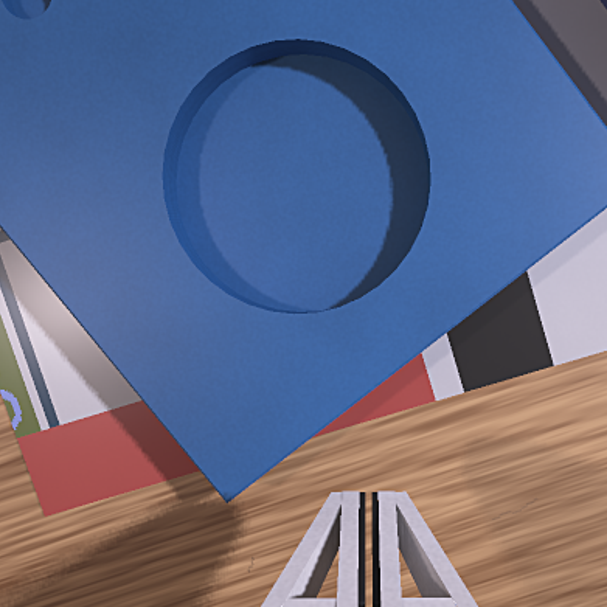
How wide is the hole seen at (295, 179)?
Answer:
0.05 m
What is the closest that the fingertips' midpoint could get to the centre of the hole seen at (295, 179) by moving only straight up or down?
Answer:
0.05 m
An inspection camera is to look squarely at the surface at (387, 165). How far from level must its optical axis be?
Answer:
90°
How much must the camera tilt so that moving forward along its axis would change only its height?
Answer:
7°
